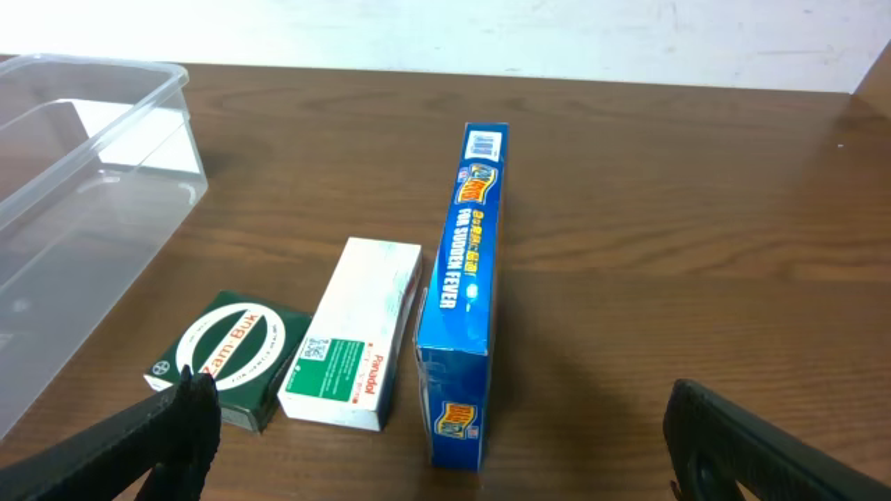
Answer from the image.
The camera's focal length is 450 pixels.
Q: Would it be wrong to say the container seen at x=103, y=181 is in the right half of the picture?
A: yes
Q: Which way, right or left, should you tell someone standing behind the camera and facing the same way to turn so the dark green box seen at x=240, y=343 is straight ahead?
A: left
